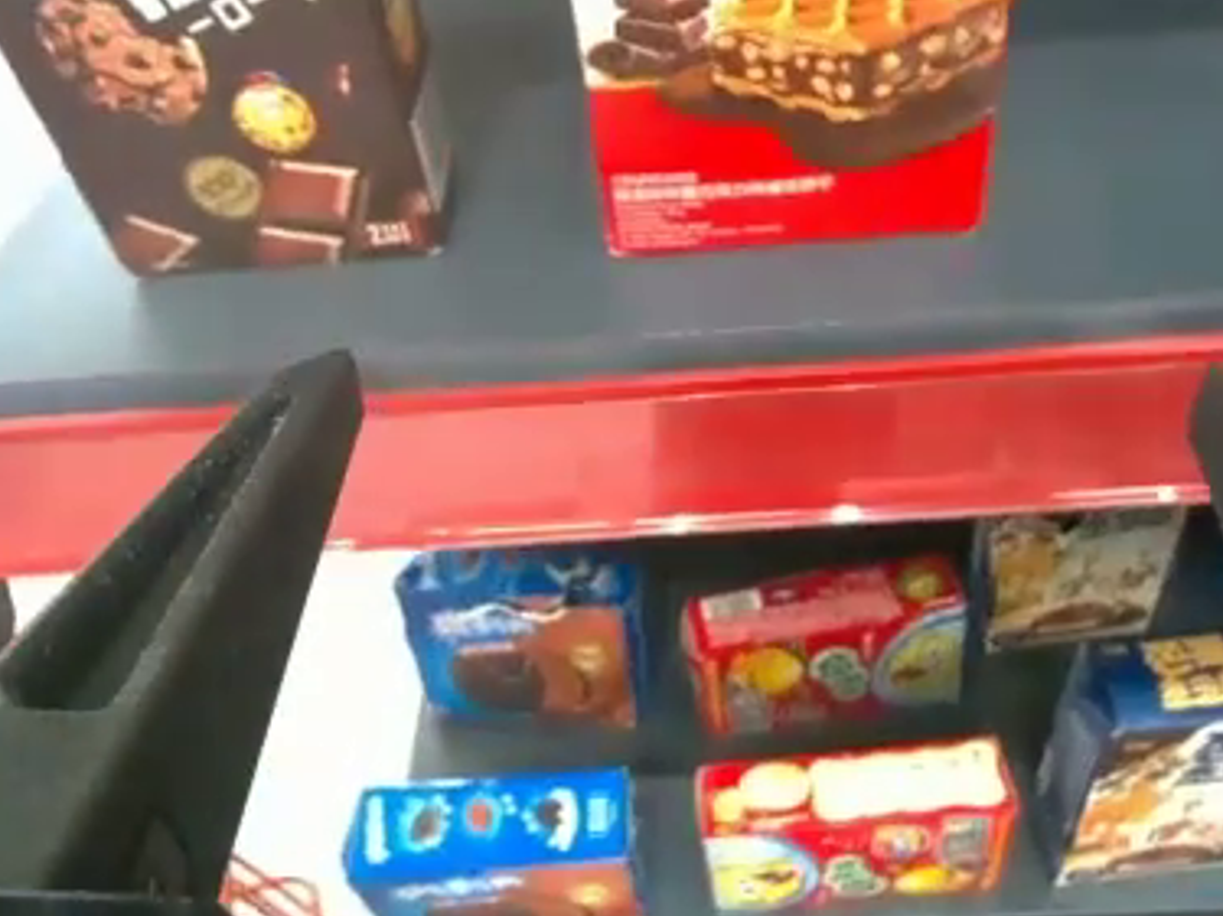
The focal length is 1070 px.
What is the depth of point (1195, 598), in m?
0.62
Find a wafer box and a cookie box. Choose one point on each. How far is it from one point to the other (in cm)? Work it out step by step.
Wafer box: at (794, 40), depth ≈ 22.8 cm
Cookie box: at (203, 57), depth ≈ 24.0 cm
Offset across the image ≈ 13.3 cm
Depth offset = 24.0 − 22.8 = 1.2 cm
Straight-line distance = √(offset across the image² + depth offset²) = √(13.3² + 1.2²) = 13.4 cm
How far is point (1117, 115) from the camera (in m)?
0.30
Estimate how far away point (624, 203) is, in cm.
25.9
